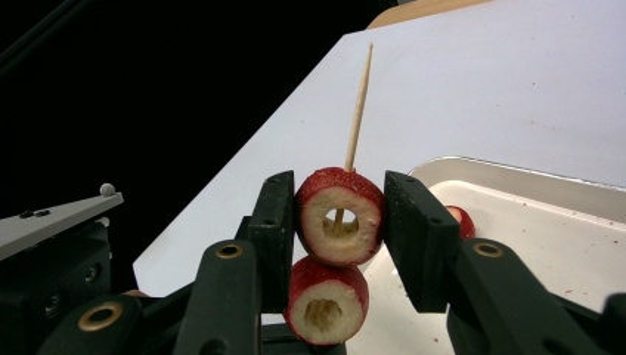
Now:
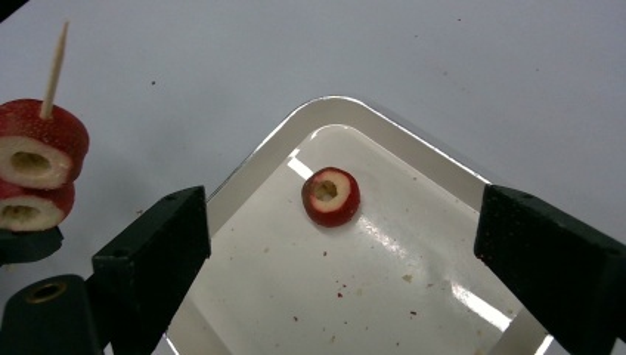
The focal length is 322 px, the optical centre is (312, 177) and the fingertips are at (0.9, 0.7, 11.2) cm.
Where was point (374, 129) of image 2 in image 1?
[474, 174]
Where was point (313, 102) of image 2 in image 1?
[418, 167]
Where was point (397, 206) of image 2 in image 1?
[513, 229]
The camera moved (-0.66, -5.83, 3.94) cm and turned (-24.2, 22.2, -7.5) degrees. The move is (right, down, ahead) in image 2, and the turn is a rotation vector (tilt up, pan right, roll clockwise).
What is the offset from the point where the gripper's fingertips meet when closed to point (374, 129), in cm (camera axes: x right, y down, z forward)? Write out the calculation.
Same point in image 1: (474, 174)
Lens distortion: small
Without the rotation = (474, 174) rotated by (24.2, -22.2, 7.5) degrees = (351, 50)
Parallax in y = 50 − 129 = -79 px
Pixels from centre = 50 − 177 = -127 px
Depth = (focal length × move down − pixels from centre × move ahead) ÷ parallax = (322 × (-5.83) − (-127) × 3.94) ÷ (-79) = (-1877.26 − (-500.38)) ÷ (-79) = -1376.88 ÷ (-79) = 17.4 cm
Right of the camera = (x − centre x) × depth ÷ focal length = (374 − 312) × 17.4 ÷ 322 = 3.4 cm
Down from the camera = (y − centre y) × depth ÷ focal length = (129 − 177) × 17.4 ÷ 322 = -2.6 cm
From the fingertips = (right, down, depth) − fingertips = (3.4, -2.6, 17.4) − (0.9, 0.7, 11.2) = (2.5, -3.3, 6.2) cm
Would closing now pinch that exact spot? no
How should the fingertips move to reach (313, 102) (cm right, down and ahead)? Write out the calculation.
Same point in image 1: (418, 167)
Lens distortion: small
Without the rotation = (418, 167) rotated by (24.2, -22.2, 7.5) degrees = (302, 30)
Parallax in y = 30 − 102 = -72 px
Pixels from centre = 30 − 177 = -147 px
Depth = (focal length × move down − pixels from centre × move ahead) ÷ parallax = (322 × (-5.83) − (-147) × 3.94) ÷ (-72) = (-1877.26 − (-579.18)) ÷ (-72) = -1298.08 ÷ (-72) = 18.0 cm
Right of the camera = (x − centre x) × depth ÷ focal length = (313 − 312) × 18.0 ÷ 322 = 0.1 cm
Down from the camera = (y − centre y) × depth ÷ focal length = (102 − 177) × 18.0 ÷ 322 = -4.2 cm
From the fingertips = (right, down, depth) − fingertips = (0.1, -4.2, 18.0) − (0.9, 0.7, 11.2) = (-0.8, -4.9, 6.8) cm
Would closing now pinch that exact spot? no
